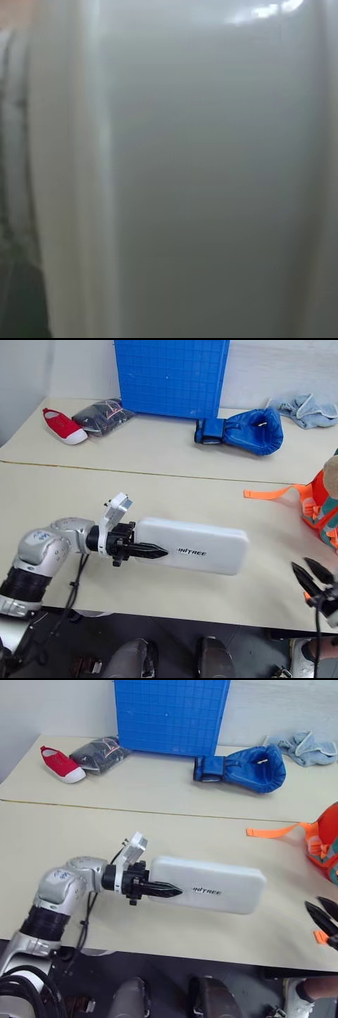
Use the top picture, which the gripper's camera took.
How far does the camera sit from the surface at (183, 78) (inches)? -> Roughly 2.1 in.
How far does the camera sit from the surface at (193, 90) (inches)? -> Roughly 2.1 in.
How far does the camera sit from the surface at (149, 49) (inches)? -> Roughly 2.1 in.
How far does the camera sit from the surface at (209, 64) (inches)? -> Roughly 2.1 in.
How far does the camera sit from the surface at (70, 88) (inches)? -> Roughly 2.1 in.
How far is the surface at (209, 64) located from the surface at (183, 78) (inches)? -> Around 0.1 in.
